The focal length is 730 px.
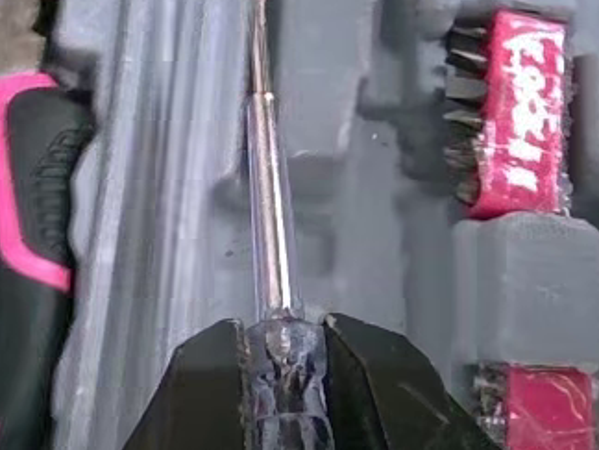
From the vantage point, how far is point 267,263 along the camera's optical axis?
10.3 centimetres

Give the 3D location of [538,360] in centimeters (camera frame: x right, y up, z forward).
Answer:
(4.4, -2.5, 13.9)

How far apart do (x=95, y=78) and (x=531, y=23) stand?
93mm

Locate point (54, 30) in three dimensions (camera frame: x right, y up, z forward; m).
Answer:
(-0.049, 0.039, 0.144)

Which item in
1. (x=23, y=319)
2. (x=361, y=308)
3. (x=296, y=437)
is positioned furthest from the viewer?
(x=361, y=308)

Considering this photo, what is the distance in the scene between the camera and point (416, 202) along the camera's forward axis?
0.153m

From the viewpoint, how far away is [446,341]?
5.71 inches

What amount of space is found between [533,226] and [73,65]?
9.6 centimetres

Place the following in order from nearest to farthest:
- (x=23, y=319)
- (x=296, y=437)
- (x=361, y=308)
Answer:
(x=296, y=437) < (x=23, y=319) < (x=361, y=308)

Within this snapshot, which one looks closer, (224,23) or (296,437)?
(296,437)

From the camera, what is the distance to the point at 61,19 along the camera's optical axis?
145mm

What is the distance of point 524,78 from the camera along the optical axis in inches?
6.26

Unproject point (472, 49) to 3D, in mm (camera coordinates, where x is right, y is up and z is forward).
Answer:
(37, 38, 165)

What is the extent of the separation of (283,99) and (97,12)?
0.138 feet

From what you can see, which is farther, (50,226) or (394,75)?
(394,75)

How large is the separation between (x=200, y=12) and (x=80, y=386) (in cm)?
8.0

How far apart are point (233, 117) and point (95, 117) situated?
0.027 m

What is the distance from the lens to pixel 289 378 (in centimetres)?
9.0

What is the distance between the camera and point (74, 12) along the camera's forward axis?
14.6cm

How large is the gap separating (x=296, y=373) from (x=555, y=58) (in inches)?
4.14

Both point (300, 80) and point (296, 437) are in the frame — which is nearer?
point (296, 437)

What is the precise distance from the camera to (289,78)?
150 millimetres

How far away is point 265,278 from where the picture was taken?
102 mm
